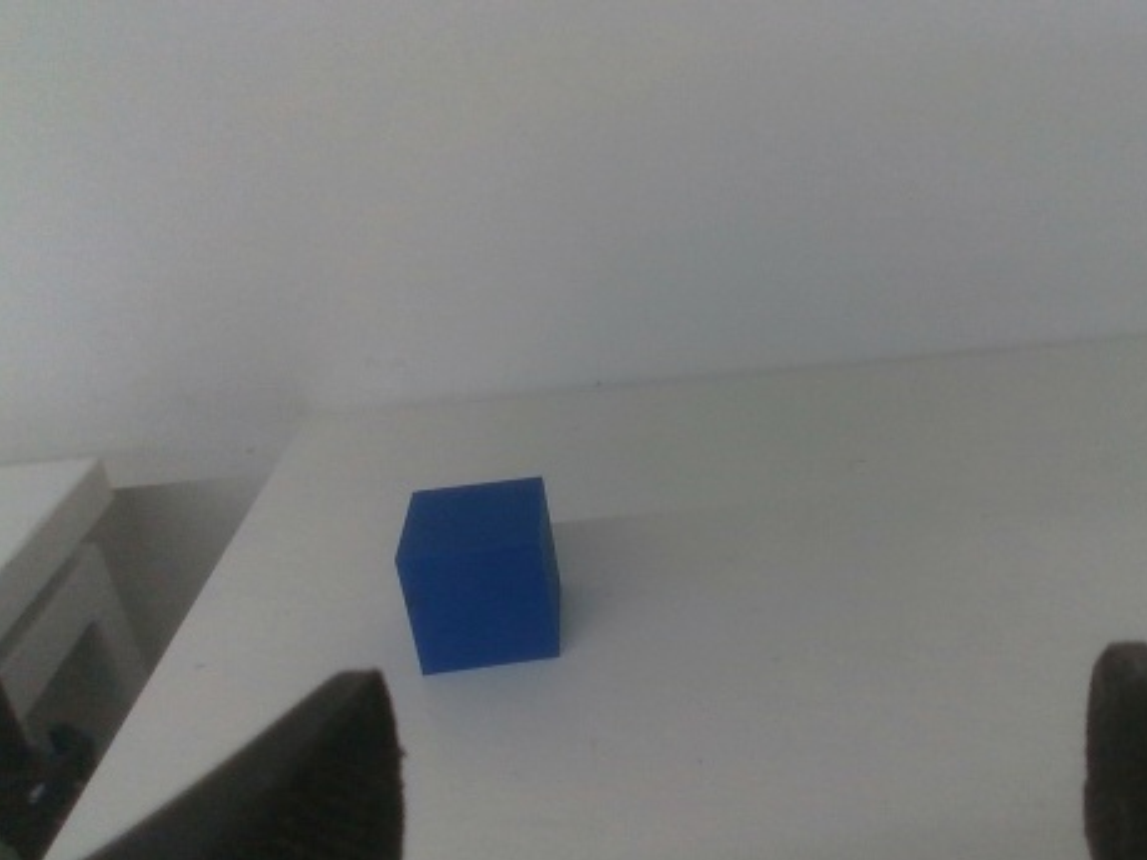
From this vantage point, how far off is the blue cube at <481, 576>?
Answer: 401 millimetres
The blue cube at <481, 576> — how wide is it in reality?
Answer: 53 millimetres
